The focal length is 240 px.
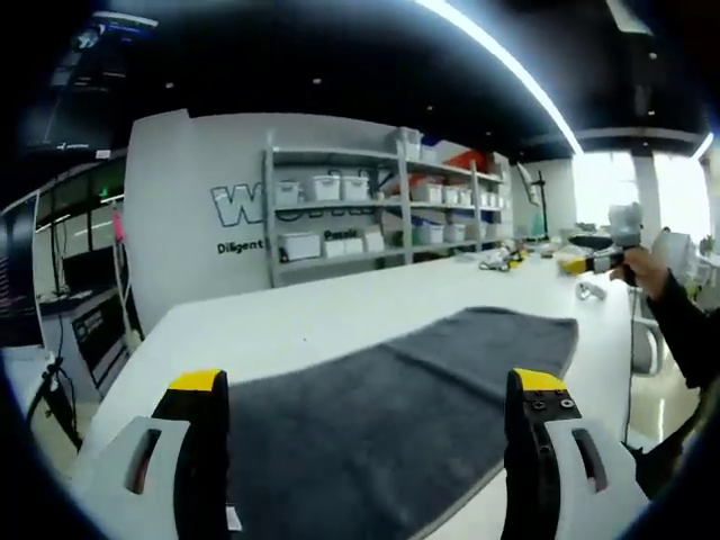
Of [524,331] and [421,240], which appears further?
[421,240]

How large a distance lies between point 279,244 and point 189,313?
178.6 centimetres

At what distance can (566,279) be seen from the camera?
0.748m

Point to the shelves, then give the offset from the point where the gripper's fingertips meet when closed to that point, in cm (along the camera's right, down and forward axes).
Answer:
(383, 203), offset (21.0, -78.0, 241.5)

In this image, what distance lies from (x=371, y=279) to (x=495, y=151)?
5032 millimetres

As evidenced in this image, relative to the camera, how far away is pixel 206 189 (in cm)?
210.2

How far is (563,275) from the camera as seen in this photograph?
81.9cm

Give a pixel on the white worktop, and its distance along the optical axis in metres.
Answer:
[338, 315], 0.656 metres

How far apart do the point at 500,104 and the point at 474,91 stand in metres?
0.576

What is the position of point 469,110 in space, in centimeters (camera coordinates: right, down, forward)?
(157.0, -236.1, 271.3)

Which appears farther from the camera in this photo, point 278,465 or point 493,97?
point 493,97

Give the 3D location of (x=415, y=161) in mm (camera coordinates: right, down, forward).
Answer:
(643, -1349, 2713)

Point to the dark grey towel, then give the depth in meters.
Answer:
[394, 405], 0.275 meters

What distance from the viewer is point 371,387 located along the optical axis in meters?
0.317

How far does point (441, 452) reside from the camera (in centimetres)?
18.4

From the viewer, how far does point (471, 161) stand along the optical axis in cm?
334.9

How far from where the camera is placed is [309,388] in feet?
1.041

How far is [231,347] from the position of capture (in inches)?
18.29

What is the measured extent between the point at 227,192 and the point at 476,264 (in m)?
2.508

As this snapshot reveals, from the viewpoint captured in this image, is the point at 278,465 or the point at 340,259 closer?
the point at 278,465
